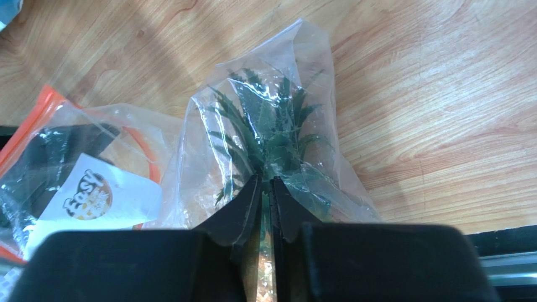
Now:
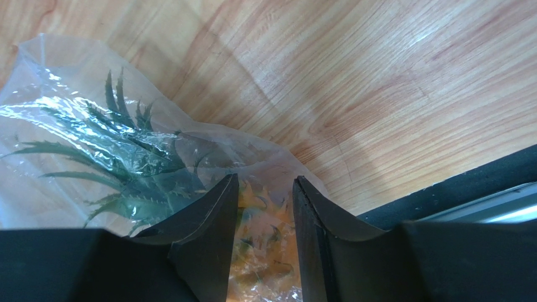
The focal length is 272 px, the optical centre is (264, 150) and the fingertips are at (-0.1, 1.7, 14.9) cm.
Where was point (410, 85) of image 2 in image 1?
[512, 137]
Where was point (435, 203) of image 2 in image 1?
[495, 245]
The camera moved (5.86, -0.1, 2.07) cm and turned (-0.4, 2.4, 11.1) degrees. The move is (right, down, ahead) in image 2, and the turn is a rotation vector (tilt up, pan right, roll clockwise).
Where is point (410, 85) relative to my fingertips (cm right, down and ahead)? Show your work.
Match in image 1: (512, 137)
Lens distortion: small
Without the rotation = (512, 137) rotated by (0.4, -2.4, -11.1) degrees = (485, 91)
Parallax in x = 485 - 410 = 75 px
Pixels from centre = 485 - 264 = 221 px
Depth = (focal length * move right - pixels from centre * move ahead) / parallax = (272 * 5.86 - 221 * 2.07) / 75 = (1593.92 - 457.47) / 75 = 1136.45 / 75 = 15.2 cm
Right of the camera = (x - centre x) * depth / focal length = (410 - 264) * 15.2 / 272 = 8.2 cm
Down from the camera = (y - centre y) * depth / focal length = (85 - 150) * 15.2 / 272 = -3.6 cm
From the fingertips = (right, down, depth) - fingertips = (8.2, -3.6, 15.2) - (-0.1, 1.7, 14.9) = (8.3, -5.3, 0.3) cm
Between the fingers? no
